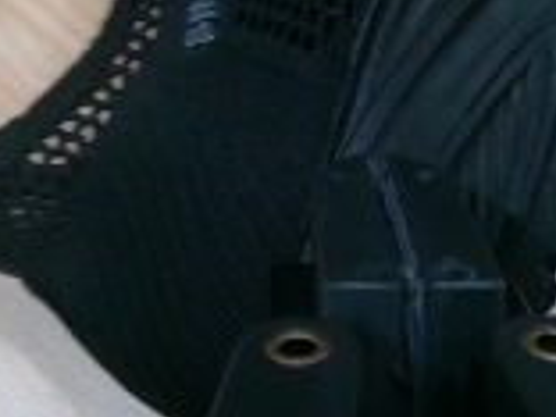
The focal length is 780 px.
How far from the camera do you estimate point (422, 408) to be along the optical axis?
0.270ft

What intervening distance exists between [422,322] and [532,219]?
39 millimetres

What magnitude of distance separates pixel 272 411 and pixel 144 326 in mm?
102

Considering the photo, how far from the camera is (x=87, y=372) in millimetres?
192

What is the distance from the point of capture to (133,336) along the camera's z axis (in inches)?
6.45

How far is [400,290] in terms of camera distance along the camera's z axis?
0.08 meters

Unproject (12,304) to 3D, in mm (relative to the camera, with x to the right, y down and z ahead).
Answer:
(-65, 24, 196)

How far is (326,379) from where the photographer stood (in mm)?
69

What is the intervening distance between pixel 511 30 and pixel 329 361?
0.06m

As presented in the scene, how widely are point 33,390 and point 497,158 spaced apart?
132mm

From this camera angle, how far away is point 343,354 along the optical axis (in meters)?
0.07

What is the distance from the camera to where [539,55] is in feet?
0.36

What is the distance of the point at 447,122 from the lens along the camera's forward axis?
0.11 metres

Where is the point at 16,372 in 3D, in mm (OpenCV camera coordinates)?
(-63, 40, 194)

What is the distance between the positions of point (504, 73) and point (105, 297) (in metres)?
0.10

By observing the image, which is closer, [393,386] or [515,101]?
[393,386]

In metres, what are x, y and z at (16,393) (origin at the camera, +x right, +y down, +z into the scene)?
(-0.063, 0.045, 0.193)

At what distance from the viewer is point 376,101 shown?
12.0cm

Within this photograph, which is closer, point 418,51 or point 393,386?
point 393,386
